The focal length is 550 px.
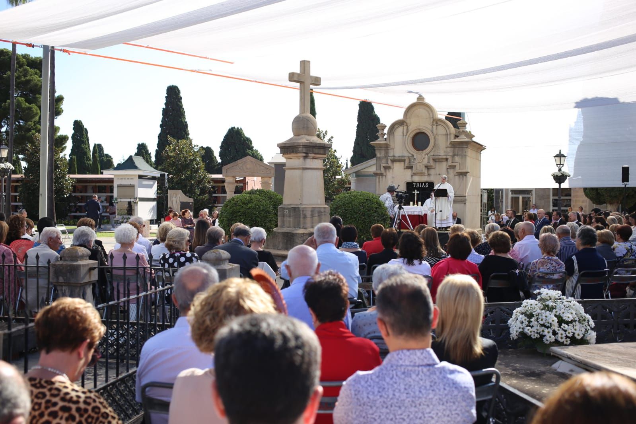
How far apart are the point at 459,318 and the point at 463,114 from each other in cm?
1996

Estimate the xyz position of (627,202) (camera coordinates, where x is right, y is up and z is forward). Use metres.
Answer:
(16.23, 0.51, 28.58)

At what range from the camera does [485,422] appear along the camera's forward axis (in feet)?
8.69

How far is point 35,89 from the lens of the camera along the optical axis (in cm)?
3130

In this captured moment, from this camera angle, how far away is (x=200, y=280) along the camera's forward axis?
282 cm

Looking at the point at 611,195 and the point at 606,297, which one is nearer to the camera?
the point at 606,297

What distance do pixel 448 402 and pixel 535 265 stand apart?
4.16 meters

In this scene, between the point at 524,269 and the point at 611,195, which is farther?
the point at 611,195

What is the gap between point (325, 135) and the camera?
3186 centimetres

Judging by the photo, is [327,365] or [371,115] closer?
[327,365]

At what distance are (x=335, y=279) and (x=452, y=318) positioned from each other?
63 centimetres

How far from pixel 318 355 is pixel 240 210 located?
9589 mm

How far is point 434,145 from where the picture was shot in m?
19.0

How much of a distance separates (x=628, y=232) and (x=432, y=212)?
787 centimetres

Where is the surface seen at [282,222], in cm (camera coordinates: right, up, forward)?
(-69, -20, 1059)

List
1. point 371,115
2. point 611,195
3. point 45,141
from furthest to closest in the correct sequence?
point 371,115, point 611,195, point 45,141

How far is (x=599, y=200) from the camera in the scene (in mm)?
30453

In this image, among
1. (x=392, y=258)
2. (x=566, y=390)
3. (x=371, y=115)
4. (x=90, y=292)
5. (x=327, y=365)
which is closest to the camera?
(x=566, y=390)

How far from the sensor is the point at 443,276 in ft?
16.2

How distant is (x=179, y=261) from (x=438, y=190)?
34.5ft

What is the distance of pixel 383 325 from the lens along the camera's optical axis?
2.18m

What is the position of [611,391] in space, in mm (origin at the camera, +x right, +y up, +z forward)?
(601, -367, 1115)

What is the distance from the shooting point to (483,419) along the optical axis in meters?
2.68
